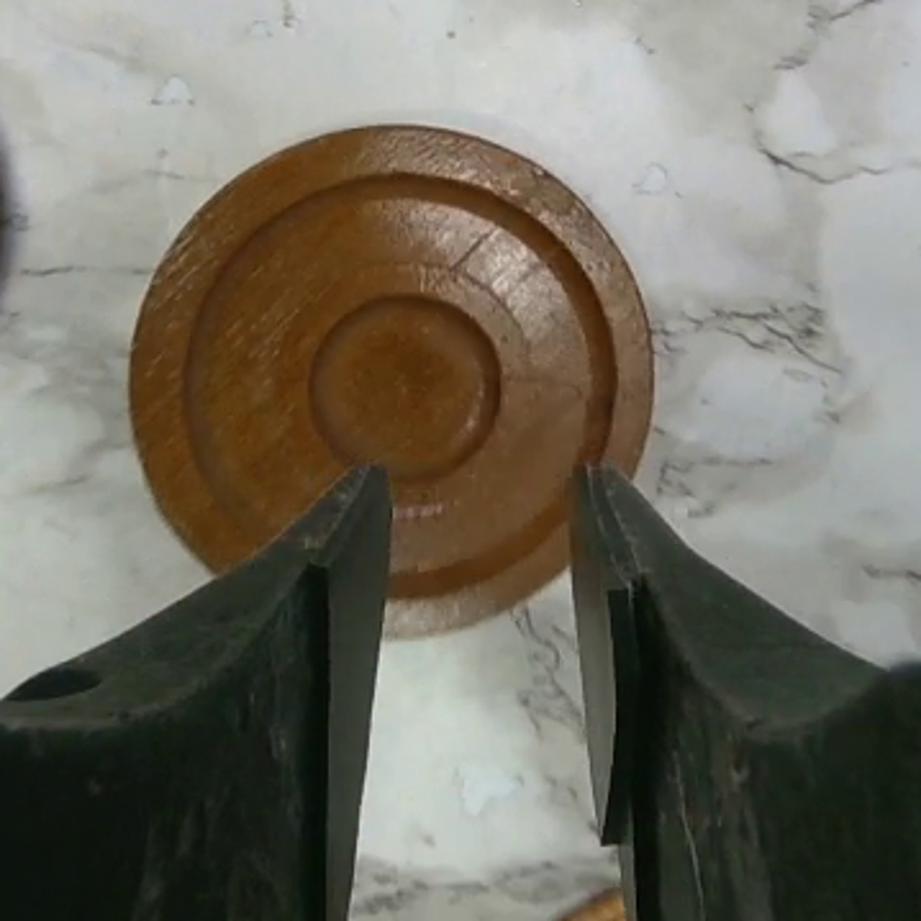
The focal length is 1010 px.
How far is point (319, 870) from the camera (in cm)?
9.4
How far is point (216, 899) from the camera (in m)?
0.065
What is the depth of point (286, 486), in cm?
21.2
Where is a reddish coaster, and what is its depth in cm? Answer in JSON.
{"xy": [388, 342], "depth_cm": 21.3}
